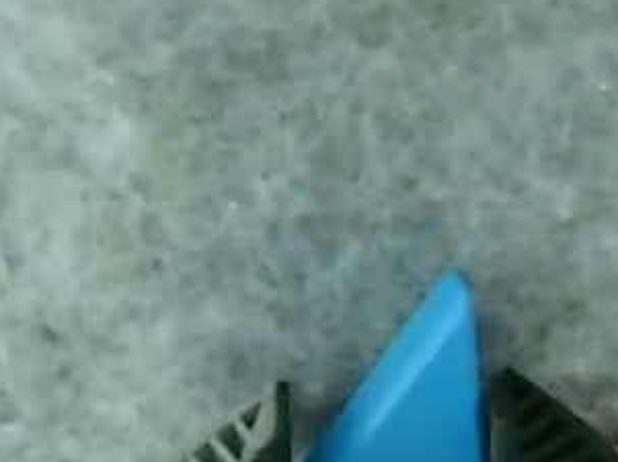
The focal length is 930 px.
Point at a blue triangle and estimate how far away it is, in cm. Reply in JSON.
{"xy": [411, 454], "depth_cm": 10.9}
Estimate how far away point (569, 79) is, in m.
0.104
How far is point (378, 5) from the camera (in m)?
0.101
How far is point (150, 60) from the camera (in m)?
0.102
